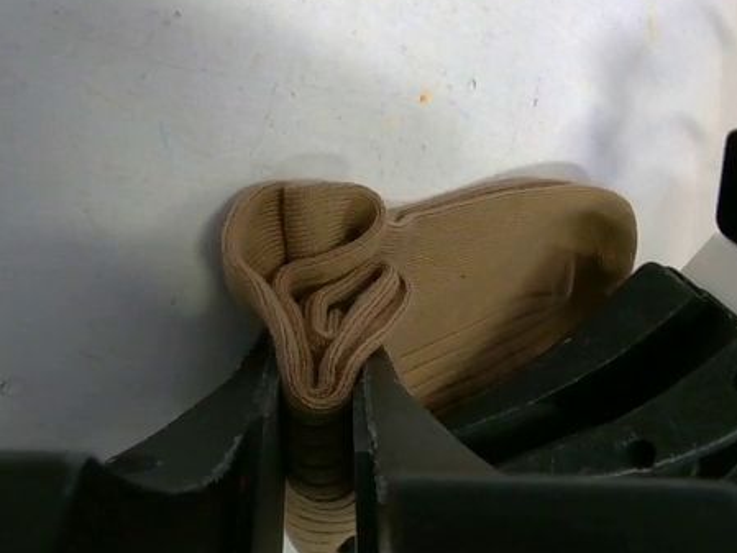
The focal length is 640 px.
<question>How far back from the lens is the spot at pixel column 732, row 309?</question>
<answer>19.5 centimetres.</answer>
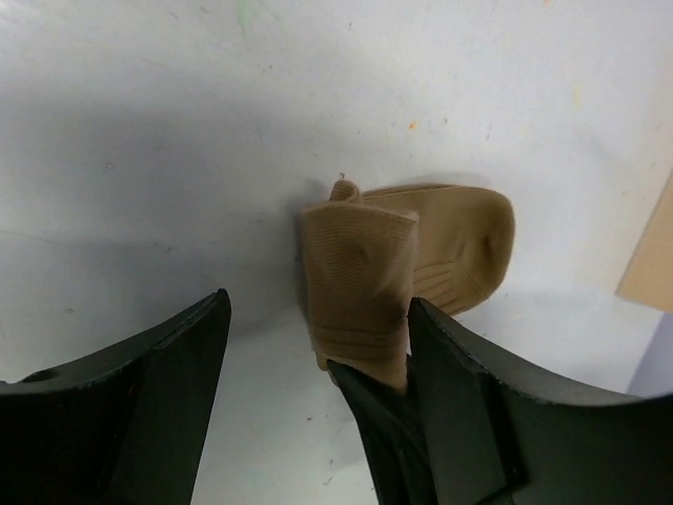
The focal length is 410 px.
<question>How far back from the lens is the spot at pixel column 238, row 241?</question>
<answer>15.7 centimetres.</answer>
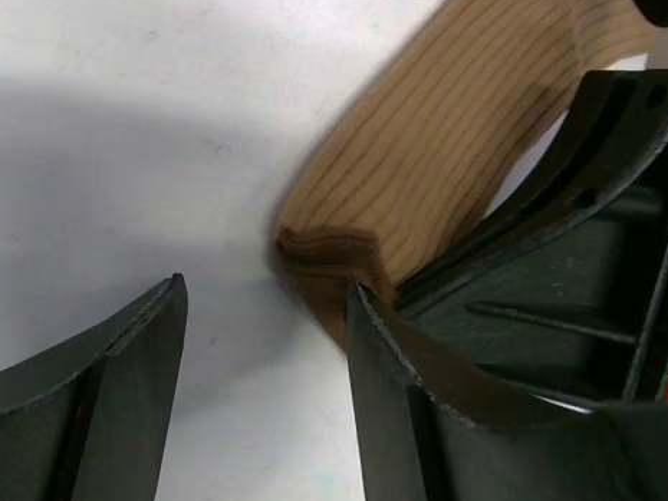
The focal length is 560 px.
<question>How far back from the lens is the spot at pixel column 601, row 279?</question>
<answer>18.1 centimetres.</answer>
